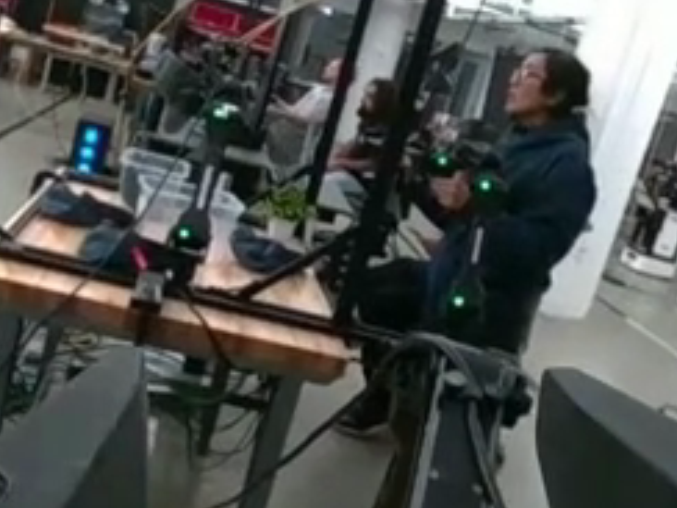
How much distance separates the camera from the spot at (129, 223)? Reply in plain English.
The picture puts the spot at (129, 223) at a depth of 225 centimeters.
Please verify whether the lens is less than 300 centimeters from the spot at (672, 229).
No.
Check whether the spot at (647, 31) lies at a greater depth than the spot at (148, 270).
Yes.
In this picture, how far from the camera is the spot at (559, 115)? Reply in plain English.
Looking through the camera, the spot at (559, 115) is about 268 centimeters away.
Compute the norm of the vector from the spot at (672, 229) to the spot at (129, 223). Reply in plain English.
The Euclidean distance from the spot at (672, 229) to the spot at (129, 223) measures 429 centimeters.
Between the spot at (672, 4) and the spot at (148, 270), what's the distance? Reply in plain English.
Going straight from the spot at (672, 4) to the spot at (148, 270) covers 409 centimeters.
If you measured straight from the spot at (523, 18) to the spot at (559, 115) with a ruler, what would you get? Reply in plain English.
The distance separating the spot at (523, 18) and the spot at (559, 115) is roughly 284 centimeters.
